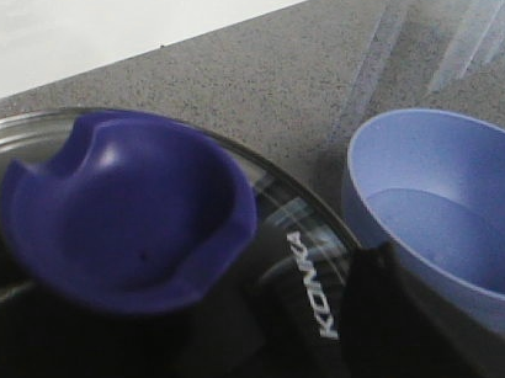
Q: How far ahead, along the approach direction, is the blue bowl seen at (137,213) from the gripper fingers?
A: approx. 35 mm
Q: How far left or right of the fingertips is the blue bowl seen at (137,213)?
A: 6 mm left
